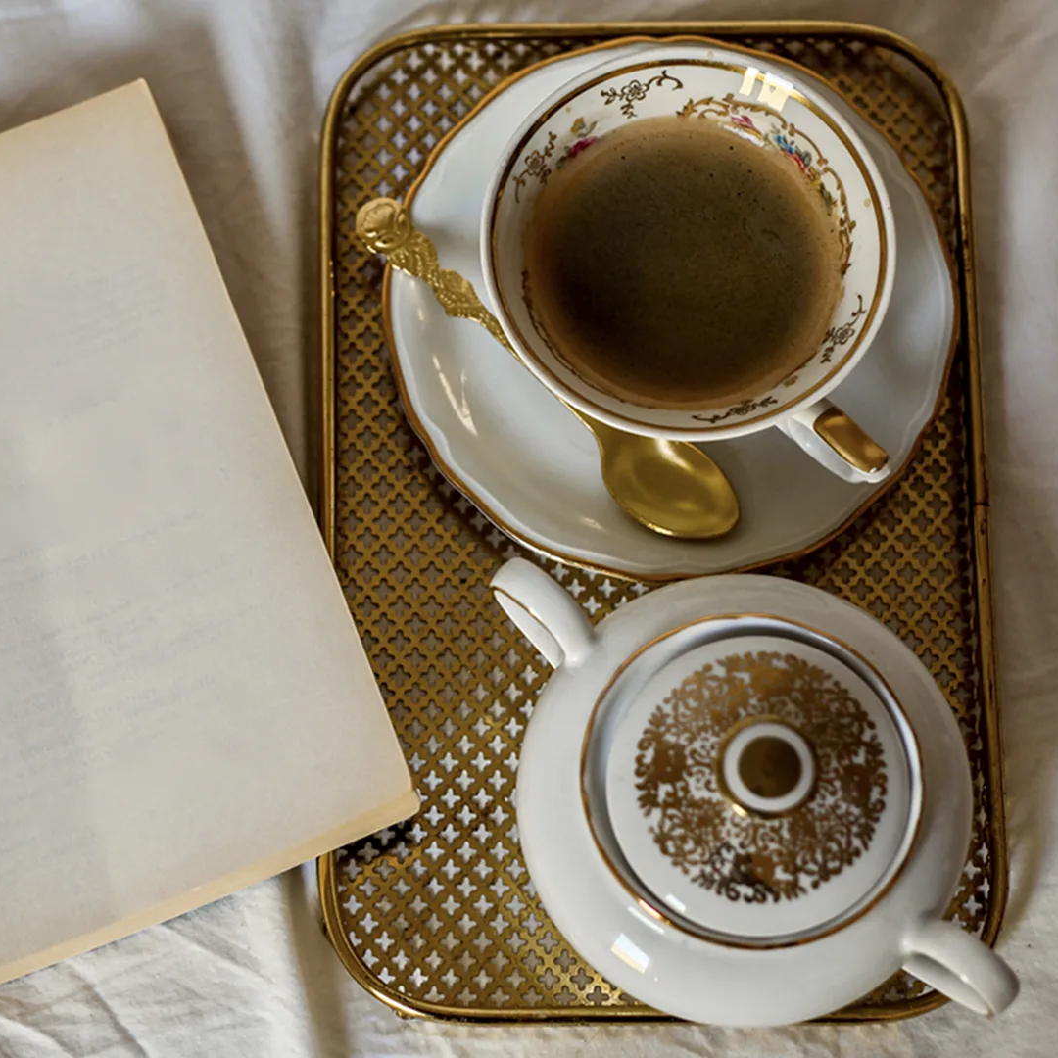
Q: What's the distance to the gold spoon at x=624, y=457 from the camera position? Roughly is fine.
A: About 433 millimetres
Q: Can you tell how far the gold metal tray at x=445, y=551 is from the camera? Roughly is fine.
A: About 448 millimetres
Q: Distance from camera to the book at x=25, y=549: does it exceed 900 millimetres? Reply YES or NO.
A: NO
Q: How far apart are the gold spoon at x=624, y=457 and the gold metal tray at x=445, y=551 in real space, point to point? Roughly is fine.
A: About 54 millimetres
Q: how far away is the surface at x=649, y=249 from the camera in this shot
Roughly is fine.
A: About 436 millimetres
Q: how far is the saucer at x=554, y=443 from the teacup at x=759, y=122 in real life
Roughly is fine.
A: About 95 millimetres
